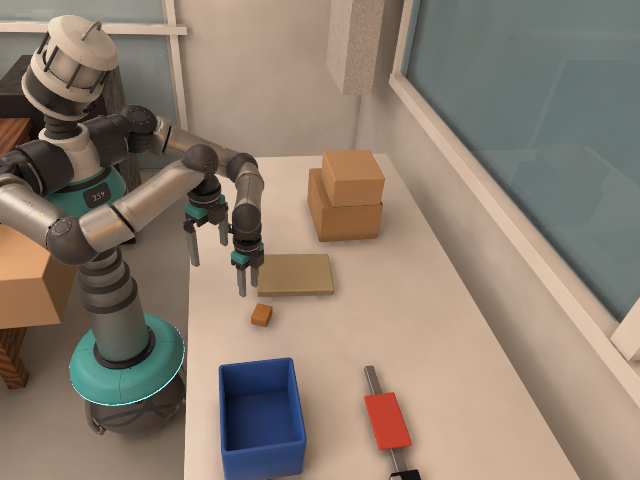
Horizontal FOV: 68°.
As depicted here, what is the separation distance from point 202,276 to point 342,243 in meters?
0.462

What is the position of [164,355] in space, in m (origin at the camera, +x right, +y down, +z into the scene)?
(-0.512, 0.380, 1.554)

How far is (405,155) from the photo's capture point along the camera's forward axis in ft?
7.449

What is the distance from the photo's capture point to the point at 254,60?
2.643m

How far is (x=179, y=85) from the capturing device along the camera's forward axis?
102.87 inches

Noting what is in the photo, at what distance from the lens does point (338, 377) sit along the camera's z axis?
3.798 feet

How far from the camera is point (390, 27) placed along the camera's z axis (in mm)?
2355

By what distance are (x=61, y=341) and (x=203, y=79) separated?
154.7 cm

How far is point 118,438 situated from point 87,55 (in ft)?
4.566

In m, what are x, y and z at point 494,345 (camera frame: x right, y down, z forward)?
(0.470, 0.284, 1.271)

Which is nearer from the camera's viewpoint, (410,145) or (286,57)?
(410,145)

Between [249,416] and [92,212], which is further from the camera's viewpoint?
[249,416]

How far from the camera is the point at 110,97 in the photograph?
2173 mm

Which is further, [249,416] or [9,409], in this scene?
[9,409]

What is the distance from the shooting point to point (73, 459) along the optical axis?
166.1 cm

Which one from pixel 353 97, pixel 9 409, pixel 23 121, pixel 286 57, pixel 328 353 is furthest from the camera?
pixel 353 97

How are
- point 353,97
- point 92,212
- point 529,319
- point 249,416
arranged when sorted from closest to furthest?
point 92,212 < point 249,416 < point 529,319 < point 353,97

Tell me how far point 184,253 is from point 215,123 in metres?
0.836

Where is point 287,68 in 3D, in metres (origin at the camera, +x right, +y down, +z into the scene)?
(-0.186, -0.983, 2.706)

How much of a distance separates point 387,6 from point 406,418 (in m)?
2.050

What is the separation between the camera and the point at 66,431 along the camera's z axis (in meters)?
1.736

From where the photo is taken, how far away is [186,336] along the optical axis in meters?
2.108

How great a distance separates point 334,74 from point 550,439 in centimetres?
182.5
